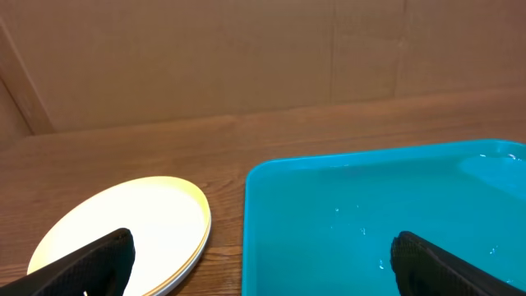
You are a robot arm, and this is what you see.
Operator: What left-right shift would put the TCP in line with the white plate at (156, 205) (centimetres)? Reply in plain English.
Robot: The sideways correction needed to align the end effector with the white plate is 14.0 cm left.
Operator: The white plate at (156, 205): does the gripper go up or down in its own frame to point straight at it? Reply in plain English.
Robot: In the gripper frame, the vertical direction toward the white plate at (156, 205) is down.
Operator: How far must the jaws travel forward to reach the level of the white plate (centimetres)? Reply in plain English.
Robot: Ignoring sideways offset, the white plate is ahead of the fingertips along the gripper's axis by 20.7 cm.
